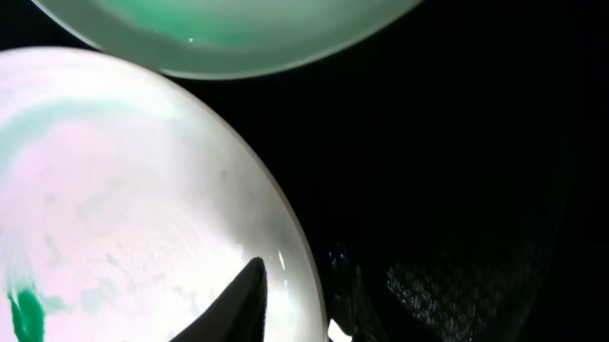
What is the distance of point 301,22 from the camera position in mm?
103

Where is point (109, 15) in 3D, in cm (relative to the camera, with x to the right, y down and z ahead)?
(-7.1, -5.7, 11.3)

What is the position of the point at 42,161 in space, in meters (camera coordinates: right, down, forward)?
(-0.108, -0.004, 0.127)

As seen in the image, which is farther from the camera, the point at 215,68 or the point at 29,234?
the point at 29,234

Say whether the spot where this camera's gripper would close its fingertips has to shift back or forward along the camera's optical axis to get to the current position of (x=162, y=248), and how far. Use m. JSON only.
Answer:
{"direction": "forward", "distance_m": 0.026}

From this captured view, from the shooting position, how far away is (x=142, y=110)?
0.377ft

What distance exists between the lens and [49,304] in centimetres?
13.5

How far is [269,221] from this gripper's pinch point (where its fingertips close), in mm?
25

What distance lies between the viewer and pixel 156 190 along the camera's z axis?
119 mm

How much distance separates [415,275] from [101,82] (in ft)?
0.441

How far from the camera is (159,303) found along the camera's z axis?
4.91 inches

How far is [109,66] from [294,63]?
68 millimetres

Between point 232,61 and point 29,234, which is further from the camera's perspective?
point 29,234

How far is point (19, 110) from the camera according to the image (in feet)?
0.404

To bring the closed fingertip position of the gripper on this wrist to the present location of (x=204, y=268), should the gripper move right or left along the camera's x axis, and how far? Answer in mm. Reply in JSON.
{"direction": "left", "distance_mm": 37}

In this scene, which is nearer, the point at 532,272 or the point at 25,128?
the point at 532,272

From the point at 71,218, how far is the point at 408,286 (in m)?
0.137

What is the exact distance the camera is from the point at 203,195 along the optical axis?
0.115 metres

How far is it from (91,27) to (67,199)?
7.0cm

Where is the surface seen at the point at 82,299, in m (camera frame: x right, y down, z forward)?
(-0.095, 0.056, 0.132)

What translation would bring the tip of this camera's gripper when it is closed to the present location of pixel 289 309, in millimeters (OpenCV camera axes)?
(-4, 16, 17)

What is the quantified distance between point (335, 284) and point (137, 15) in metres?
0.123

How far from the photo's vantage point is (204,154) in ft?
0.371

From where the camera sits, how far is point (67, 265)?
131 millimetres
